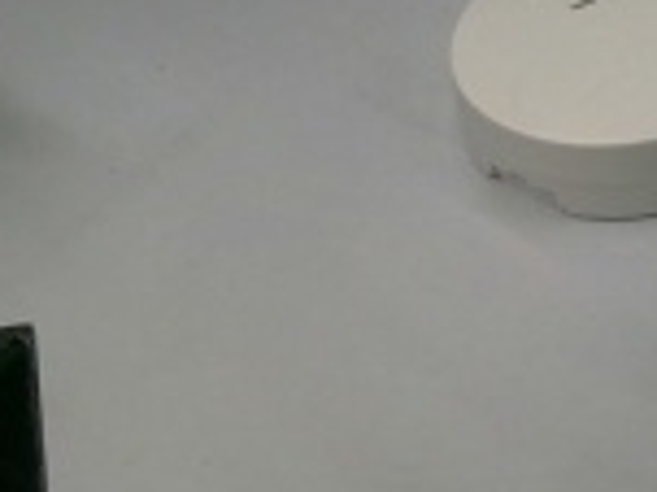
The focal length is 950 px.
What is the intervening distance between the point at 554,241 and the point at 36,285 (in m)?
0.17

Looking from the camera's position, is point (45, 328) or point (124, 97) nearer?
point (45, 328)

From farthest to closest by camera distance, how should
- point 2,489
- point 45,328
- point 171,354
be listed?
point 45,328
point 171,354
point 2,489

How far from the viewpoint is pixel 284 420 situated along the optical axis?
0.832ft

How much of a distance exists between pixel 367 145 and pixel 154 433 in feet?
0.38

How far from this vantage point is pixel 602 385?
0.760 ft

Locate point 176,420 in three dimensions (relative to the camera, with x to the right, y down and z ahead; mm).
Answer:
(-42, 49, 264)

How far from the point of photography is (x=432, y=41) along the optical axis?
1.121 ft

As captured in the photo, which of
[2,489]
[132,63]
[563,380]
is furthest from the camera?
[132,63]

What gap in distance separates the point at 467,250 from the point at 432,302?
0.067 feet

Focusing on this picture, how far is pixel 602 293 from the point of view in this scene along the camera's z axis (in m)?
0.25

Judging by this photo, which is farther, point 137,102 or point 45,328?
point 137,102

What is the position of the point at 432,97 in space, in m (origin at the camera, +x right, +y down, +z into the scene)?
(0.036, -0.050, 0.322)

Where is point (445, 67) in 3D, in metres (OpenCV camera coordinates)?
(0.041, -0.061, 0.330)

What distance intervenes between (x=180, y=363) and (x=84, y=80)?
162 mm

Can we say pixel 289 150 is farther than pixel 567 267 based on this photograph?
Yes

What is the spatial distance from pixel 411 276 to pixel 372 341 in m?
0.02

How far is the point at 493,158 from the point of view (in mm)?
276

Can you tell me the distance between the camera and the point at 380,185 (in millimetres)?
301

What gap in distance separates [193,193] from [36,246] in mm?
58

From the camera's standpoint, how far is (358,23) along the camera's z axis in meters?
0.36

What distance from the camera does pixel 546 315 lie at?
25.0 cm

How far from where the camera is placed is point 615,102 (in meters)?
0.25
